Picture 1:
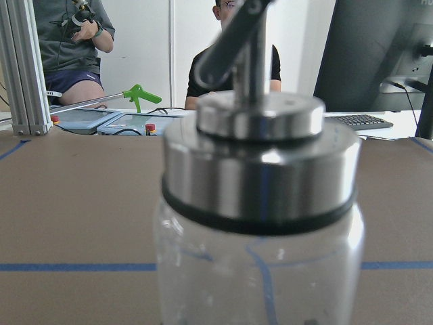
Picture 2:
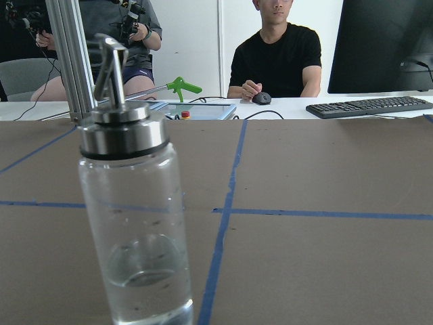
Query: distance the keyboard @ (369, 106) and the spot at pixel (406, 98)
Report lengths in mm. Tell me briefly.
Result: Around 211 mm.
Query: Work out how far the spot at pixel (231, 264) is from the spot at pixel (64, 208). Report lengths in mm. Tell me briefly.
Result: Close to 245 mm.
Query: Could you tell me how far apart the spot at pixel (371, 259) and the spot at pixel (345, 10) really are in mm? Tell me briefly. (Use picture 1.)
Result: About 563 mm, straight-line.
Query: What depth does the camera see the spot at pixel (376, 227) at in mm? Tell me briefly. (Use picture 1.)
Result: It's about 374 mm away.
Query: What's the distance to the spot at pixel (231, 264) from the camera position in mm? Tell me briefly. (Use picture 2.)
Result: About 304 mm.
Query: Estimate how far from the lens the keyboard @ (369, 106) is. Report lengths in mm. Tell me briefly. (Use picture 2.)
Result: Maybe 1123 mm.
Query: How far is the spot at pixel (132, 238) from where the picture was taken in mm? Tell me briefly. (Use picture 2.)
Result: 188 mm, roughly.
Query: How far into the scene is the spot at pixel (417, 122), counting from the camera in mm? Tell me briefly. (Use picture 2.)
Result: It's roughly 683 mm from the lens.
